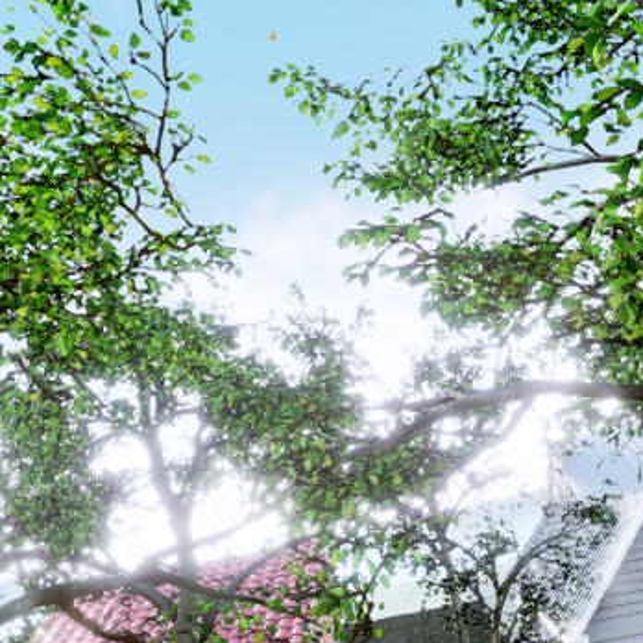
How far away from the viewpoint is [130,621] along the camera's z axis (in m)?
25.6

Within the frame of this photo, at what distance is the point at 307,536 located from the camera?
17.9 m

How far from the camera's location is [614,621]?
1695cm

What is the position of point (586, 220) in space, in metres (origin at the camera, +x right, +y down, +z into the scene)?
(5.22, -1.98, 10.72)

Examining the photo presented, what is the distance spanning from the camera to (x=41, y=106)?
5.41 m

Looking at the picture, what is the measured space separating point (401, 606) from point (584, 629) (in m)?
52.0

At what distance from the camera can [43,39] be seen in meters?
5.07

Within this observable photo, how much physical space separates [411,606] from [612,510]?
47.9 metres

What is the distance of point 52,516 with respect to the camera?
1303cm

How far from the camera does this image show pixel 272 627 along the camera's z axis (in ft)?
20.1

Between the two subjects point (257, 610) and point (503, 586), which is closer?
point (503, 586)

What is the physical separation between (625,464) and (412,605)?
143 feet

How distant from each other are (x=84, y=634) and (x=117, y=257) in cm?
2308

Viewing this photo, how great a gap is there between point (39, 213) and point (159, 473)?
13.3m

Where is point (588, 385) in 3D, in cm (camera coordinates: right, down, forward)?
(320, 73, 677)

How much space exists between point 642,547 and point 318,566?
47.6ft

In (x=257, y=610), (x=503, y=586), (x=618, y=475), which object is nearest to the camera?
(x=503, y=586)

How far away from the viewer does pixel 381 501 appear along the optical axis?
998 centimetres

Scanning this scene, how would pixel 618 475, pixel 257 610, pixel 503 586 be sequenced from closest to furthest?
pixel 503 586
pixel 257 610
pixel 618 475

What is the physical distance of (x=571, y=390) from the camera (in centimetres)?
690

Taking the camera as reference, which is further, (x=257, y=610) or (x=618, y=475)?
(x=618, y=475)

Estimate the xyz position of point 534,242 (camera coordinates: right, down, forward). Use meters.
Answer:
(1.81, -0.67, 4.70)
